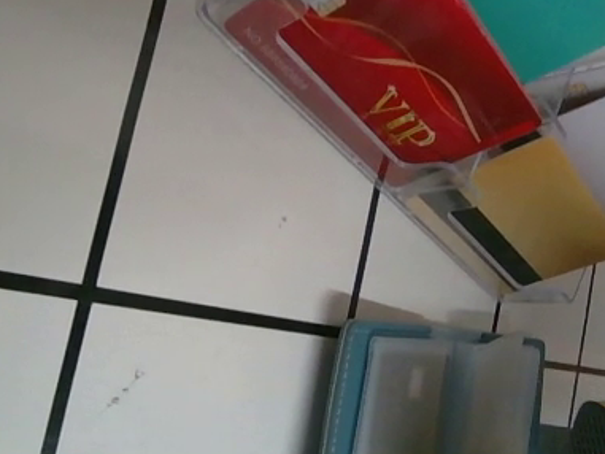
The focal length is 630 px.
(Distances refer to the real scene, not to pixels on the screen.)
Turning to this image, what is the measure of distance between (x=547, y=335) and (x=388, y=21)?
0.722ft

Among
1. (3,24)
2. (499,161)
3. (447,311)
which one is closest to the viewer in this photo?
(3,24)

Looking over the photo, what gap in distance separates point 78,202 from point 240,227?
5.1 cm

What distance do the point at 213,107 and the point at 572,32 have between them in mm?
106

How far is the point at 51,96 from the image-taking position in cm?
14.0

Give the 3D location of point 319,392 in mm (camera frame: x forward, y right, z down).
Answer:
(213, 6, 55)

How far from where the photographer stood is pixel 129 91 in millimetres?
154

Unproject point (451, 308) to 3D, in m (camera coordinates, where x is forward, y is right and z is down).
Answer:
(0.264, 0.061, 0.033)

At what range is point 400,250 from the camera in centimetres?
23.7

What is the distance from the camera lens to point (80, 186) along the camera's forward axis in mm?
147

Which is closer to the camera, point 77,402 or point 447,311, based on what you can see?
point 77,402

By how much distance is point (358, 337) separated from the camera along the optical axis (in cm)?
20.9

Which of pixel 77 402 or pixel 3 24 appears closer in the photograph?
pixel 3 24

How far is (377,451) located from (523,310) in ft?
0.414

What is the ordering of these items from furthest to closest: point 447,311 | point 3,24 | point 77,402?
point 447,311 > point 77,402 > point 3,24

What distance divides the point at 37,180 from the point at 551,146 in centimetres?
15.8

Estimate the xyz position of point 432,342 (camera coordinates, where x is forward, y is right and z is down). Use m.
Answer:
(0.242, 0.049, 0.043)

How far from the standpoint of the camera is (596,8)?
178 millimetres

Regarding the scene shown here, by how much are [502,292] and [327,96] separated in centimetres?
14.1

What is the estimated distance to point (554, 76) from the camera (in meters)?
0.198

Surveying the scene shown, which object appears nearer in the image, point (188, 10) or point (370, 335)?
point (188, 10)

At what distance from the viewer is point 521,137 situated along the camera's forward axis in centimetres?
20.4

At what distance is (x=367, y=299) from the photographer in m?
0.226
